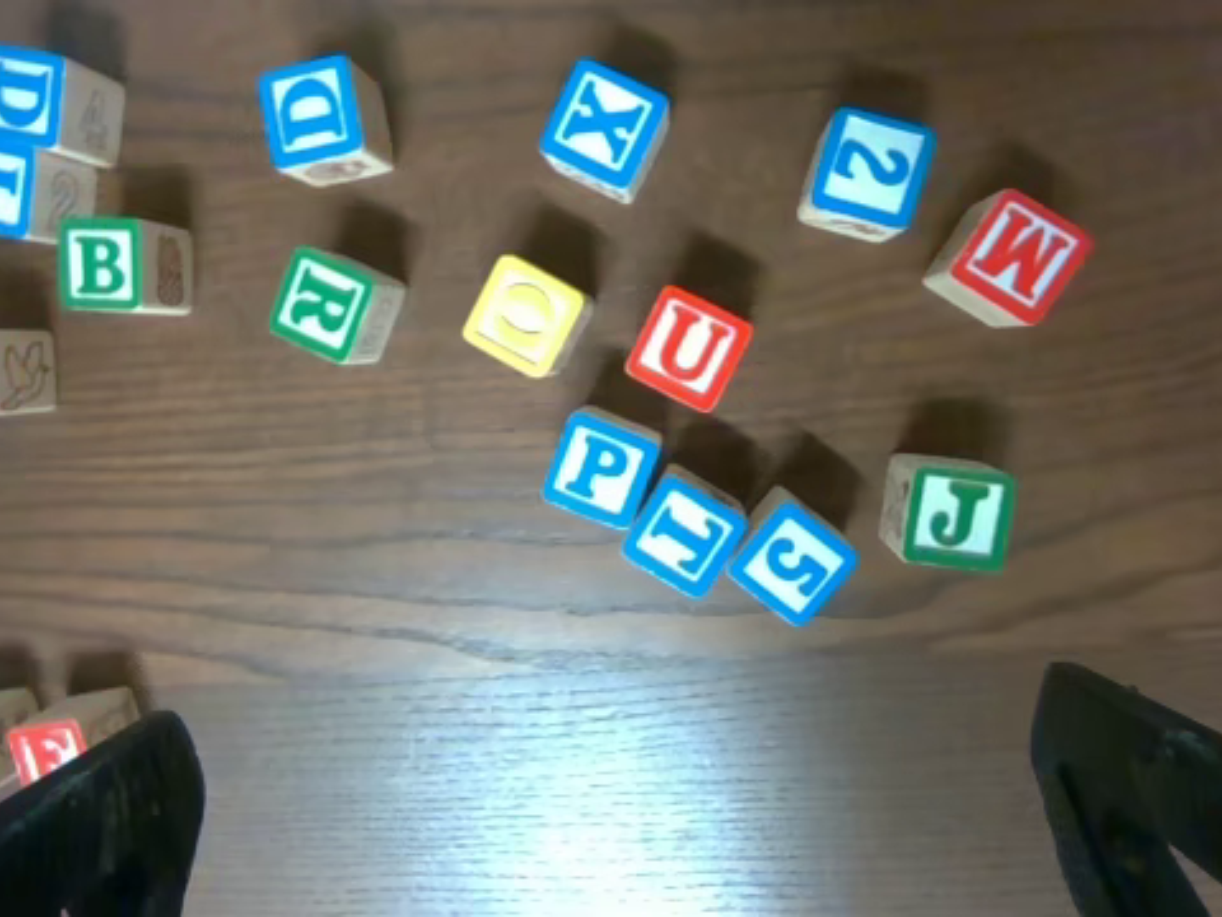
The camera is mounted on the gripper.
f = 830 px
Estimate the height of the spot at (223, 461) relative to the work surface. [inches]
0.0 inches.
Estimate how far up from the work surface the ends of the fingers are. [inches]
7.8 inches.
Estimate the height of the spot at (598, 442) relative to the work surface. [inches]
1.2 inches.
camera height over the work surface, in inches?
11.3 inches.
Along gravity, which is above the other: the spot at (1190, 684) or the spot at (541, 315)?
The spot at (541, 315).
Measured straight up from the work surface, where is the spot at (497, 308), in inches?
1.2 inches.
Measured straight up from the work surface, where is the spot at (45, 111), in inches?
1.2 inches.
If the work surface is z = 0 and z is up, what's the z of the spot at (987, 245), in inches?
1.2 inches.
